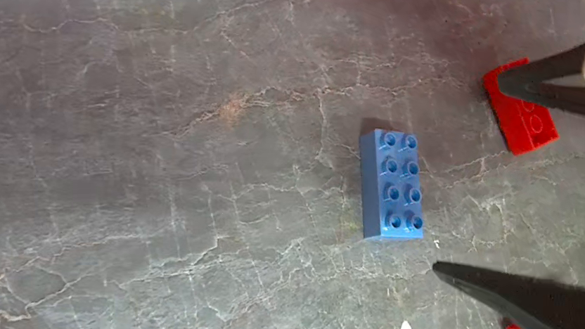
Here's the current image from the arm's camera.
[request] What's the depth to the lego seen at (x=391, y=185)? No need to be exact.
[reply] 29 cm from the camera.
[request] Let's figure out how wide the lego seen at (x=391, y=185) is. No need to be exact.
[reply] 4 cm or so.
